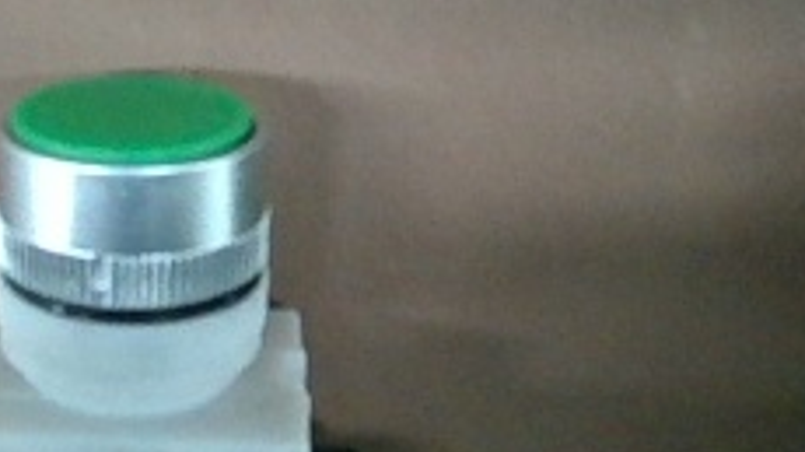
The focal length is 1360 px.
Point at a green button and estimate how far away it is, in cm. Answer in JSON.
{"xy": [141, 120], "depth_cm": 12.9}
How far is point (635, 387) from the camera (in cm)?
15.8
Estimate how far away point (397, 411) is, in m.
0.16
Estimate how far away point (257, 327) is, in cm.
13.2
